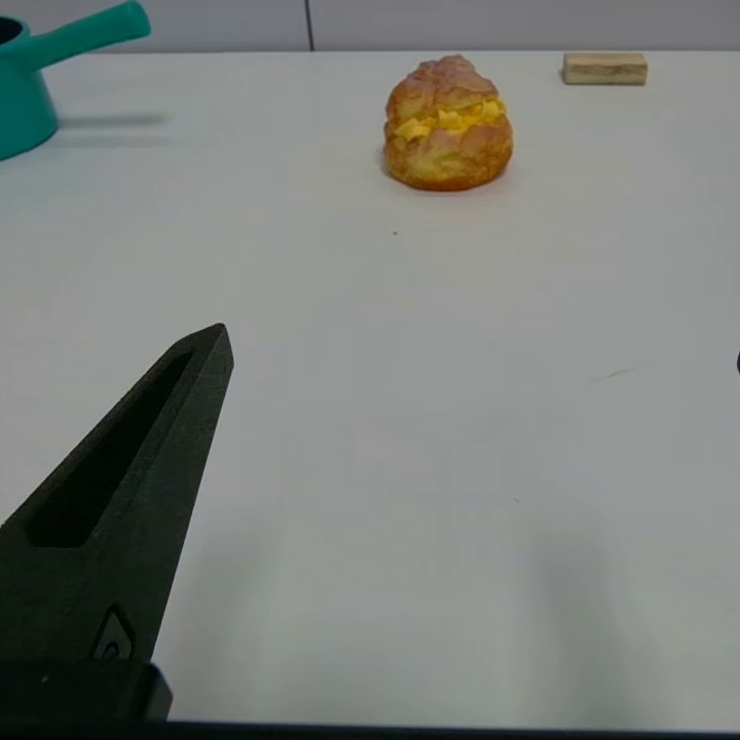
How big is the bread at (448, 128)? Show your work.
Actual size ≈ 7.9 cm
Edges: (448, 57), (448, 189)
Size in pixels = 189 - 57 = 132 px
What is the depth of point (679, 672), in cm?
18.6
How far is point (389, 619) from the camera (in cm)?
19.7
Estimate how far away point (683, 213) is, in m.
0.364
